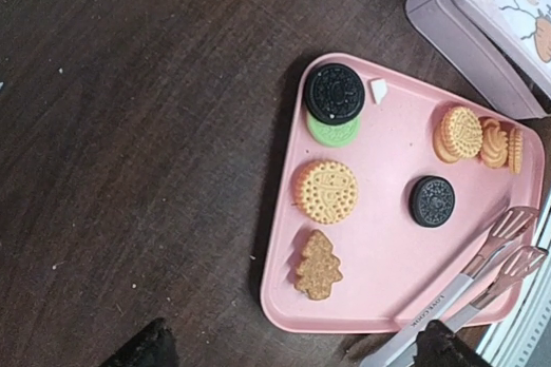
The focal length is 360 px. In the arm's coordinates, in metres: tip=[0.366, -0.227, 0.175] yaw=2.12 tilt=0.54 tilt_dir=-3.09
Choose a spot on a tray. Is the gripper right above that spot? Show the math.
Tray: pixel (397, 264)
Where the gripper would land: (233, 240)
Offset right in the image ≈ 0.140 m
Offset up in the image ≈ -0.030 m
Image right, in the arm's axes = (cos(yaw), sin(yaw)) = (cos(2.12), sin(2.12)) = (-0.522, 0.853)
Image up, in the arm's axes = (-sin(yaw), cos(yaw)) = (-0.853, -0.522)
Move = offset right * image right + offset up * image up = 0.140 * (-0.522, 0.853) + (-0.030) * (-0.853, -0.522) = (-0.047, 0.135) m
New position = tip + move = (0.366, -0.227) + (-0.047, 0.135) = (0.319, -0.092) m
Length of the move = sqrt((-0.047)^2 + 0.135^2) = 0.143 m
Lined up (within 0.02 m)? 0.143 >= 0.02, so no
